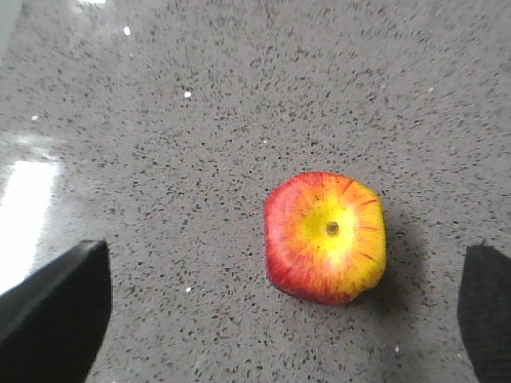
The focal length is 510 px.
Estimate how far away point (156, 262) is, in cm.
29.7
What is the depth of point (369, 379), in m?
0.28
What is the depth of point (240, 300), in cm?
29.1
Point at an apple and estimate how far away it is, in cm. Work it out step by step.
Pixel: (324, 226)
Edge pixels: (325, 173), (325, 303)
Apparent size = 303 - 173 = 130 px
Actual size ≈ 6.4 cm
Distance = focal length · actual size / apparent size = 510 · 6.4 / 130 = 25.1 cm
